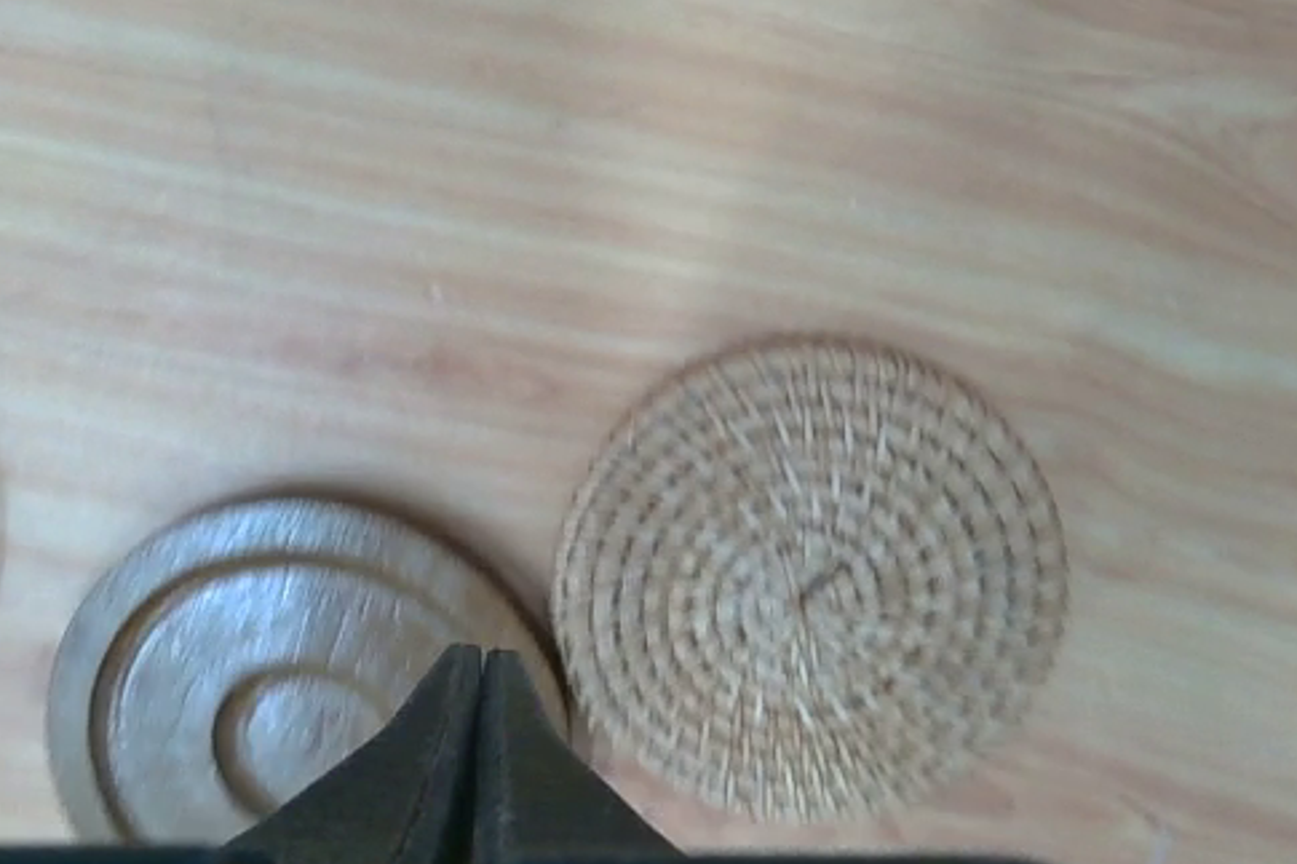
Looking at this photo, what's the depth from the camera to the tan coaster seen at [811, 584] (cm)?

20.3

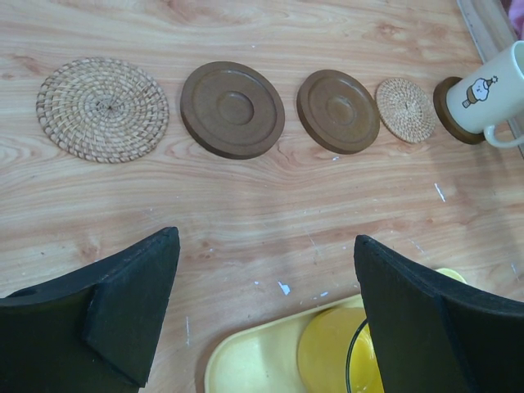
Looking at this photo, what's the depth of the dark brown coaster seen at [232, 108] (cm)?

33.0

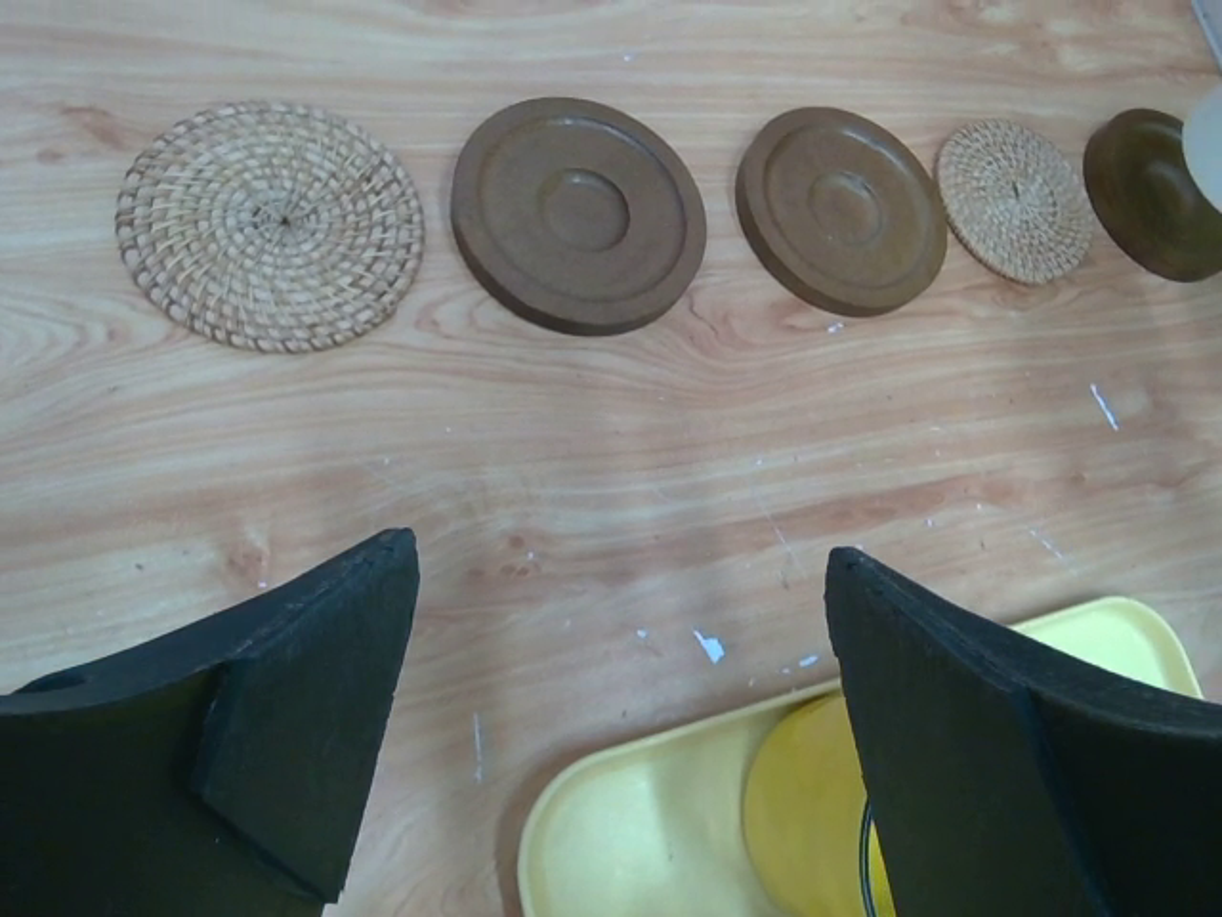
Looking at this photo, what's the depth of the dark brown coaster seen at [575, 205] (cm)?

31.6

